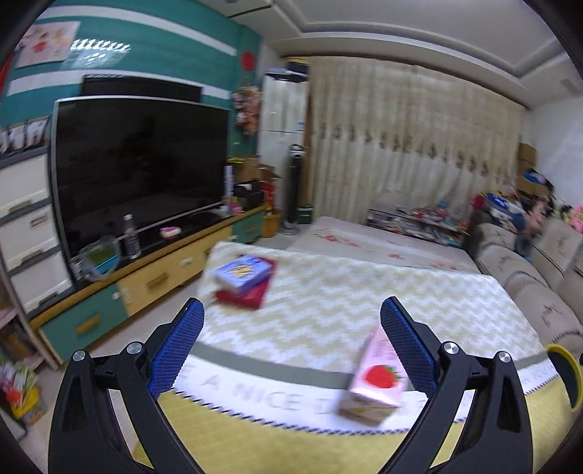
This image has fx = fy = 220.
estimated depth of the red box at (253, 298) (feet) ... 1.0
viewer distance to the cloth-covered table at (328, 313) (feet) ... 1.0
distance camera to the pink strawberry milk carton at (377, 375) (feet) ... 0.5
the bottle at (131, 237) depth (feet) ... 3.2
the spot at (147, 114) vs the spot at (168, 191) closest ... spot at (147, 114)
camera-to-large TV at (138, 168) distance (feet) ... 3.6
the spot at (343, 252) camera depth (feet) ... 5.7
